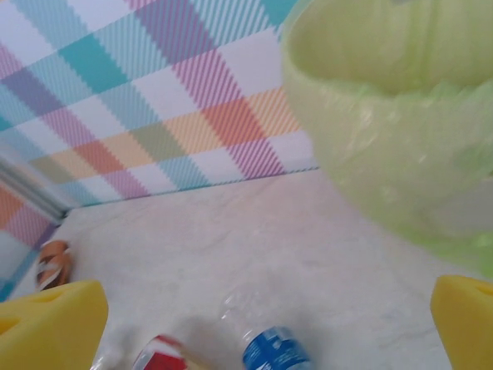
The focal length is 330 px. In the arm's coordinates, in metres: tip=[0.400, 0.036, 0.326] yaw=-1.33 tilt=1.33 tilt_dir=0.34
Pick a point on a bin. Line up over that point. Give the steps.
Bin: pixel (399, 162)
Going straight down, the gripper lands: below the image
Gap right in the image ≈ 0.054 m
Gap up in the image ≈ 0.079 m
Image right, in the arm's axes = (cos(yaw), sin(yaw)) = (cos(-1.33), sin(-1.33)) = (0.238, -0.971)
Image up, in the arm's axes = (-sin(yaw), cos(yaw)) = (0.971, 0.238)
Move = gap right × image right + gap up × image up = 0.054 × (0.238, -0.971) + 0.079 × (0.971, 0.238) = (0.090, -0.034) m
Goal = tip + move = (0.400, 0.036) + (0.090, -0.034) = (0.490, 0.002) m
Length of the move = √(0.090² + (-0.034)²) = 0.096 m
Already lined up (within 0.02 m)? 0.096 ≥ 0.02, so no
